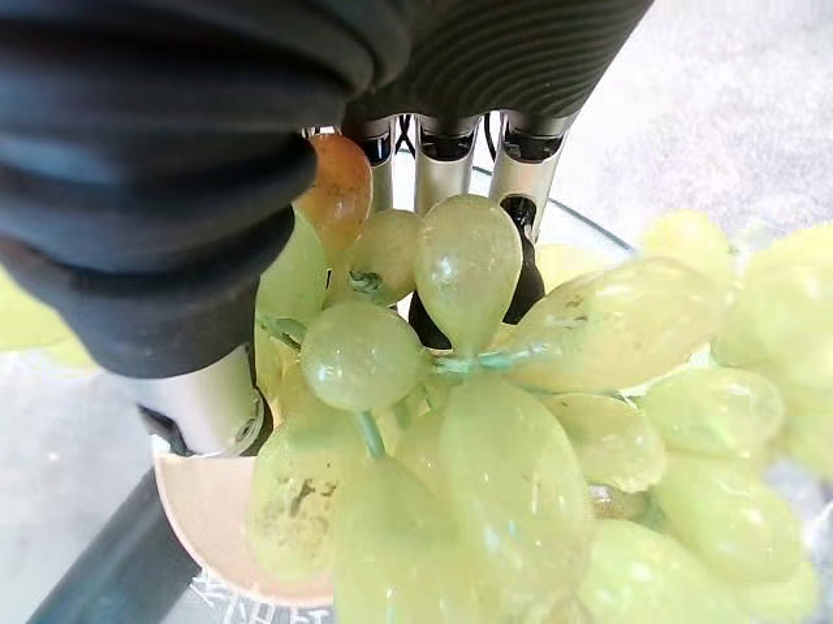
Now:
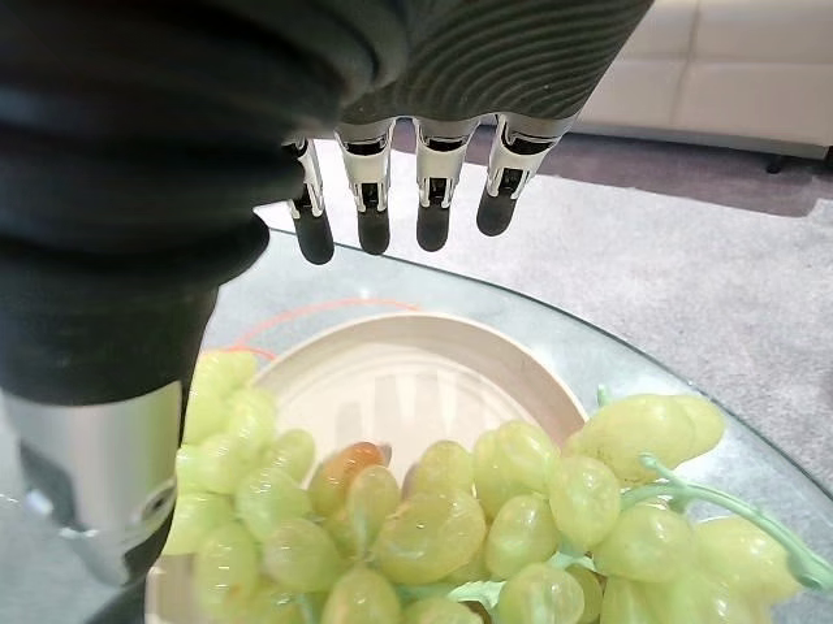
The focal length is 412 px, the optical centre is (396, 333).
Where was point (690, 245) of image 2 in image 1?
[686, 43]
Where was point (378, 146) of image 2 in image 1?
on the gripper
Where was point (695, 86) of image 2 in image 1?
out of view
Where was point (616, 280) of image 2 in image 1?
[601, 102]
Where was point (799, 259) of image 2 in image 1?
[804, 45]
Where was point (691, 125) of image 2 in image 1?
out of view
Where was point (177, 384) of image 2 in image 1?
on the gripper
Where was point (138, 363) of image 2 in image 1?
on the gripper
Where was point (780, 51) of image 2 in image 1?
out of view
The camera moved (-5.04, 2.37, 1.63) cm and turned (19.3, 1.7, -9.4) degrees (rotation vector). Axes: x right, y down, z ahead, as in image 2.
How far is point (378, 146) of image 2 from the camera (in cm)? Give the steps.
Match in image 1: it moves with the camera, so can't triangulate
Estimated depth ≈ 13.7 cm
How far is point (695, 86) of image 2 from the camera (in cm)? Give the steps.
Match in image 1: out of view, so can't triangulate
Estimated depth ≈ 89.0 cm
